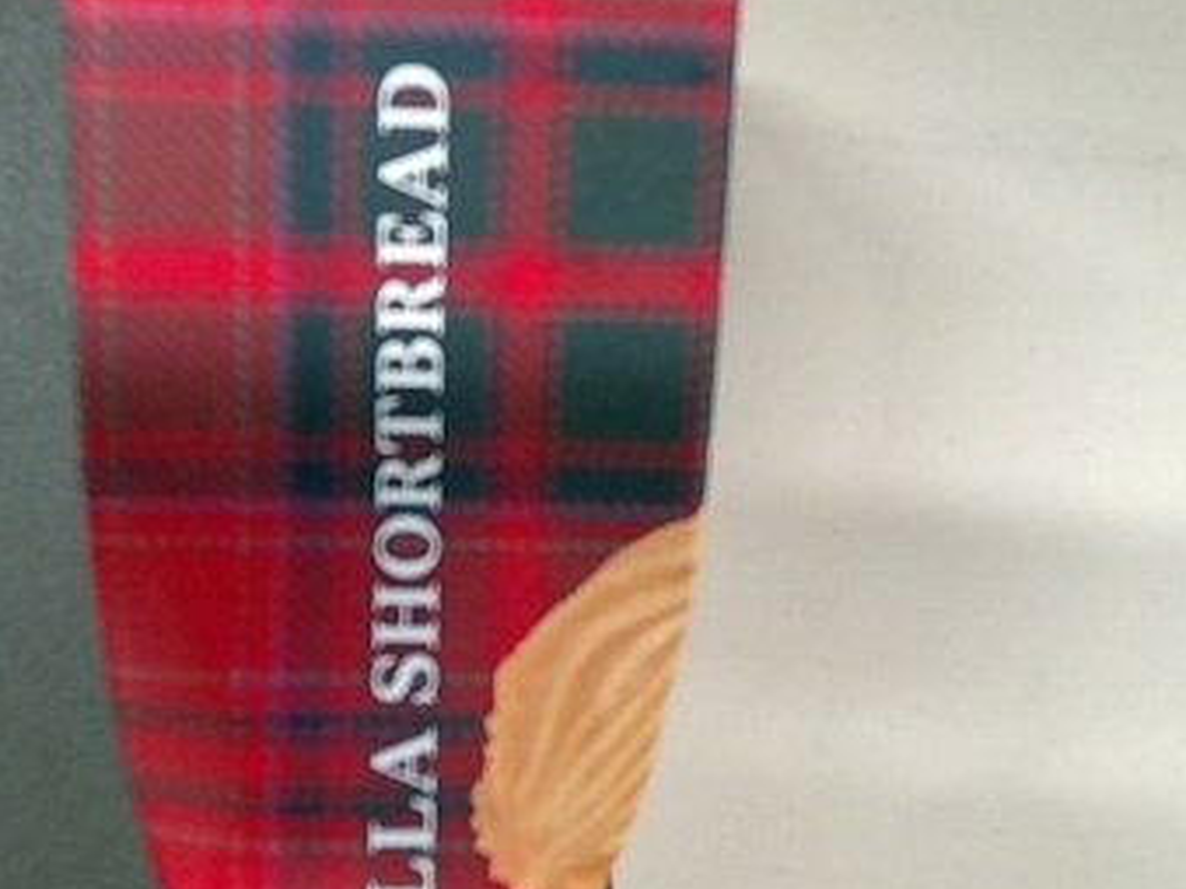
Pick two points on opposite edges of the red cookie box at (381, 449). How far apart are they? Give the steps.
True span ≈ 4.0 cm
Edge pixels: (85, 447), (704, 452)
Span in the image = √((704 − 85)² + (452 − 447)²) = 619 px
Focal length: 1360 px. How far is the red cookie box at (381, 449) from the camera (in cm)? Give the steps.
Distance = focal length × true span / span in the image = 1360 × 4.0 / 619 = 8.8 cm
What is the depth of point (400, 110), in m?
0.085
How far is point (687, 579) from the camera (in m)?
0.093
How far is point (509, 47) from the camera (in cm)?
8.5
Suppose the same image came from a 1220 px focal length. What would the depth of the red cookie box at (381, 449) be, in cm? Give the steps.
Distance = focal length × true span / span in the image = 1220 × 4.0 / 619 = 7.9 cm
